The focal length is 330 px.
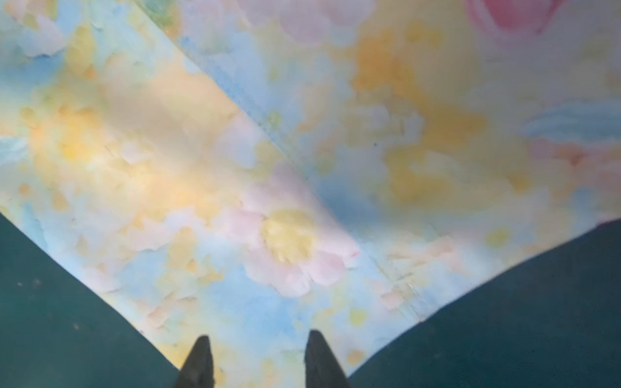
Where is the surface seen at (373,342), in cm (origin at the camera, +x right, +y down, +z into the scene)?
(2.6, 6.0, 15.4)

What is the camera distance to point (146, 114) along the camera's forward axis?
11.6 cm

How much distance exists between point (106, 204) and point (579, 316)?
0.625 ft

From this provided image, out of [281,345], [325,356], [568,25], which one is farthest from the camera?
[281,345]

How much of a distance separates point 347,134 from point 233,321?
0.092 metres

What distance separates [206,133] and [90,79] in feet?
0.163

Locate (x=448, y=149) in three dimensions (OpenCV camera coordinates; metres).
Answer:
(0.045, -0.015, 0.122)

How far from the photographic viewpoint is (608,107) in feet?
0.384

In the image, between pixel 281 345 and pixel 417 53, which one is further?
pixel 281 345

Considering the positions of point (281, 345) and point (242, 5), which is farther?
point (281, 345)

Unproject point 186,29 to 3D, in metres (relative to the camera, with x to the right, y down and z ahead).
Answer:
(-0.043, -0.053, 0.106)

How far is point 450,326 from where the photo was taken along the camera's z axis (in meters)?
0.152

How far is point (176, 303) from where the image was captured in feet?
0.469

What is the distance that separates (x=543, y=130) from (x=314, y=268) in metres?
0.089

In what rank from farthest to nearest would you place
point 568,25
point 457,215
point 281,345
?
point 281,345 > point 457,215 > point 568,25

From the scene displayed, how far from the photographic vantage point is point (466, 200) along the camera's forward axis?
0.130m

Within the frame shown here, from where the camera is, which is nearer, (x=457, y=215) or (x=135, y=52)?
(x=135, y=52)

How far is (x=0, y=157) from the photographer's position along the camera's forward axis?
12.0 cm

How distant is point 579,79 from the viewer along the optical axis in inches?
4.48

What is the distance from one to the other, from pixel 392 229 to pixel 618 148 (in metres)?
0.070

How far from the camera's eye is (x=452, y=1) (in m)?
0.104

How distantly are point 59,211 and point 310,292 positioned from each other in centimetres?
11.4

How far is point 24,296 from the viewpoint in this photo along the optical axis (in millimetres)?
158
